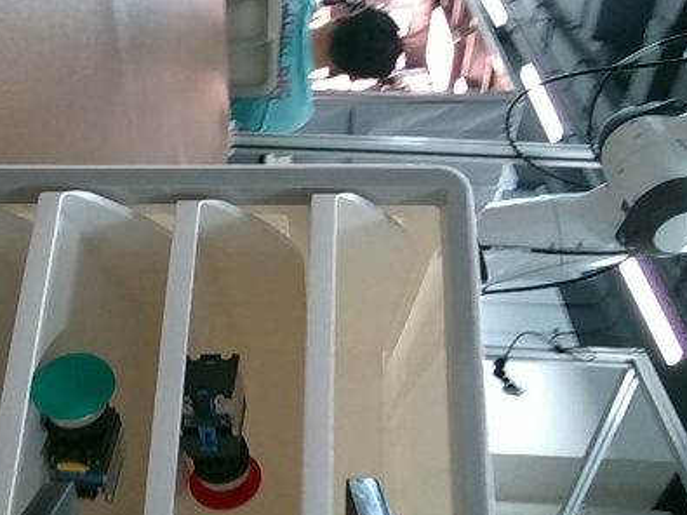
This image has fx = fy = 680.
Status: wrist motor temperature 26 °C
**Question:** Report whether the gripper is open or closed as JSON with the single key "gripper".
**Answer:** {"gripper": "open"}

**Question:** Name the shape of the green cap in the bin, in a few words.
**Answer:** Round, like a disc

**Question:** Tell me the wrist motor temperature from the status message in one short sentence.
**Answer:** The wrist motor temperature is 26 °C.

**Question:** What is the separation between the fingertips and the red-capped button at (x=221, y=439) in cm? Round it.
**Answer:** 15

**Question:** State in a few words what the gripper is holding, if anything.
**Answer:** Nothing

